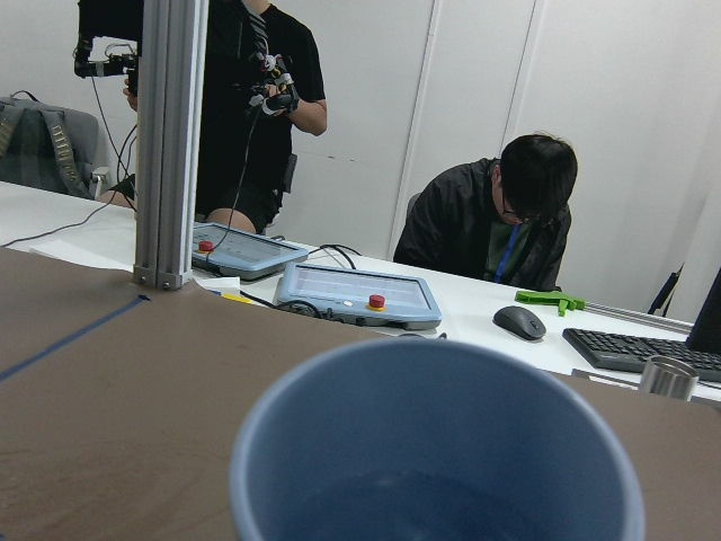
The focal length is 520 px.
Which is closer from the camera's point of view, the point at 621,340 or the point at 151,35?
the point at 151,35

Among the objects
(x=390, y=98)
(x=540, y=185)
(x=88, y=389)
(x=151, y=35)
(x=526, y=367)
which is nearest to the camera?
(x=526, y=367)

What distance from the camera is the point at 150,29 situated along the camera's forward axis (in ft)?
1.86

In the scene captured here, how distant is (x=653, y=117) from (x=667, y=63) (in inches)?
8.62

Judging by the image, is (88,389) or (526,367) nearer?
(526,367)

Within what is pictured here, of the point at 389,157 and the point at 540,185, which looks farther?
the point at 389,157

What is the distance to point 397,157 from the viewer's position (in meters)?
2.47

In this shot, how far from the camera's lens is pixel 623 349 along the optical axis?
3.099 ft

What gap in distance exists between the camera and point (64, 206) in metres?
1.33

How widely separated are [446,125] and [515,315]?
1572mm

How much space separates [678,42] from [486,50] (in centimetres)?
77.6

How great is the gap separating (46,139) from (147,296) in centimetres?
222.4

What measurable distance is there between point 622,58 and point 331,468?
8.078ft

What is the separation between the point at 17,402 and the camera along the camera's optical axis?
40.6 centimetres

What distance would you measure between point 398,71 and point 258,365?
211.9cm

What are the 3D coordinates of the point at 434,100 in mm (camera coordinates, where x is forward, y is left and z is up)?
(2369, -329, 763)

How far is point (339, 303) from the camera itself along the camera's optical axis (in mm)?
909

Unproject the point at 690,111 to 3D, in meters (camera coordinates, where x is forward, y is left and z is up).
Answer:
(2.190, -1.384, 0.666)

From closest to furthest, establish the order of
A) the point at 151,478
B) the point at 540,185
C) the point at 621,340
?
1. the point at 151,478
2. the point at 621,340
3. the point at 540,185

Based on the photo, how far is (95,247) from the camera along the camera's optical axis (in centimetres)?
107.5

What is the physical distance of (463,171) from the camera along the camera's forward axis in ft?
4.99

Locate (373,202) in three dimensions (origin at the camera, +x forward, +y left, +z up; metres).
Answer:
(2.544, -0.057, 0.325)

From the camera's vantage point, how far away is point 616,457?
16.7 centimetres
